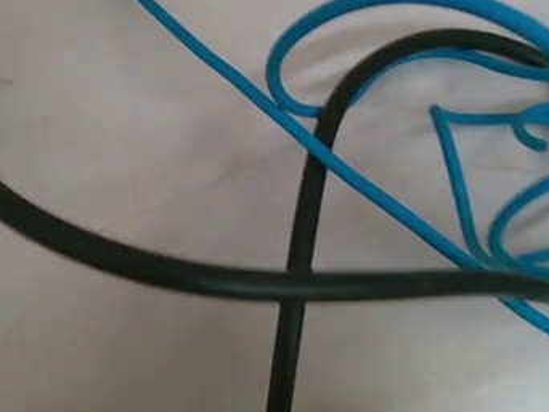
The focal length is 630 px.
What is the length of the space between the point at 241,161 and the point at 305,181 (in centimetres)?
1.2

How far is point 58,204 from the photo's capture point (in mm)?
96

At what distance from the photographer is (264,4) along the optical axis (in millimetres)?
105

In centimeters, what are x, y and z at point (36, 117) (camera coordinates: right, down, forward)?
(-3.7, -1.4, 9.7)

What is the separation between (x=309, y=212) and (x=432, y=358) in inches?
1.28

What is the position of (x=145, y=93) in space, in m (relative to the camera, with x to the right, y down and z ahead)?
(-0.021, -0.018, 0.100)

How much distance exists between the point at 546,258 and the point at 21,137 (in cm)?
8.8

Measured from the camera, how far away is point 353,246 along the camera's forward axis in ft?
0.34

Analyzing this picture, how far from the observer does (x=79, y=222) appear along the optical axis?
9.7 cm

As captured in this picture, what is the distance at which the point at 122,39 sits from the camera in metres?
0.10

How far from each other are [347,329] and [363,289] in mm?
40

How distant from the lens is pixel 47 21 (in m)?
0.10

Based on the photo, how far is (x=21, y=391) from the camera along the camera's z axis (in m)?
0.09

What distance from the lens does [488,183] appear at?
10.8 cm

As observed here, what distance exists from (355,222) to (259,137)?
0.02 m

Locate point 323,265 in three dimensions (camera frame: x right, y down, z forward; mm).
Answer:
(8, 10, 102)

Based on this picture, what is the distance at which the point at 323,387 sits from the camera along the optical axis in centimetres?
10.0

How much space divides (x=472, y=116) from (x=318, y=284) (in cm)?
6.0
